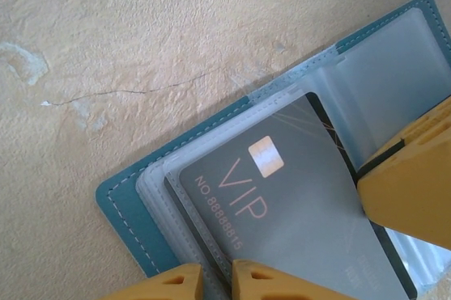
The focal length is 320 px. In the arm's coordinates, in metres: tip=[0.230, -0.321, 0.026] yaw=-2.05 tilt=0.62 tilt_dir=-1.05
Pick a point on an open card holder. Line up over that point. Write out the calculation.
Open card holder: pixel (119, 198)
Going straight down, the gripper lands at: (215, 274)
Error right in the picture ≈ -0.027 m
Error up in the picture ≈ 0.022 m
Picture right, in the arm's axes = (cos(yaw), sin(yaw)) = (cos(-2.05), sin(-2.05)) = (-0.461, -0.887)
Picture up, in the arm's axes = (-sin(yaw), cos(yaw)) = (0.887, -0.461)
Move = error right * picture right + error up * picture up = -0.027 * (-0.461, -0.887) + 0.022 * (0.887, -0.461) = (0.032, 0.014) m
Goal = tip + move = (0.230, -0.321) + (0.032, 0.014) = (0.262, -0.307) m
Distance to move = sqrt(0.032^2 + 0.014^2) = 0.035 m
Lined up before the move (within 0.02 m)? 0.035 >= 0.02, so no
